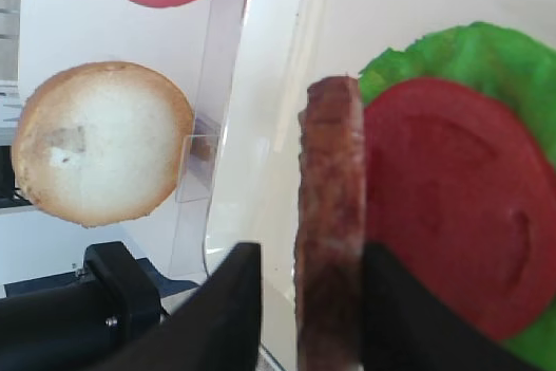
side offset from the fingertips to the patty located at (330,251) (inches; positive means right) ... 0.2
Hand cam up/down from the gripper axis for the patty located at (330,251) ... up
